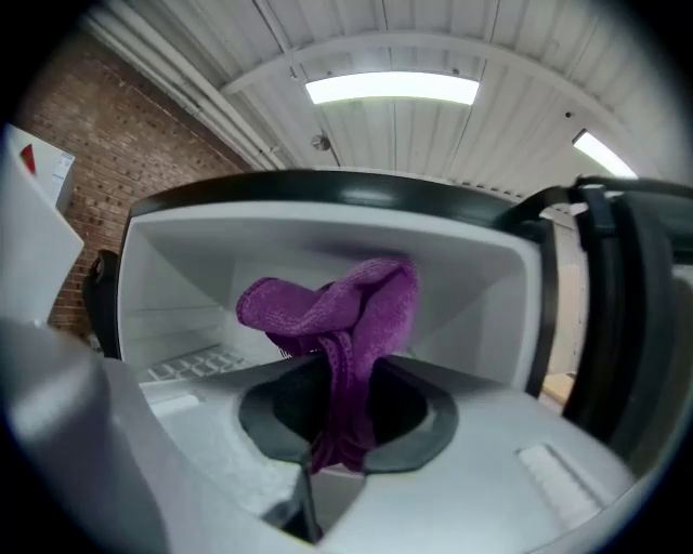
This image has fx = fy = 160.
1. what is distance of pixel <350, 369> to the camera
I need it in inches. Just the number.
3.1
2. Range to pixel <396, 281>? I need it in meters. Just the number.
0.094
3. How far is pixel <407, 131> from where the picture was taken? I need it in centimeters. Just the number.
124.1
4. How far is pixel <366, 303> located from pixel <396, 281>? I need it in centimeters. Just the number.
2.2
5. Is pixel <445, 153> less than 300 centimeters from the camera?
Yes
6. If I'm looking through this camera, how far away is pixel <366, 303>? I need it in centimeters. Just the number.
9.3
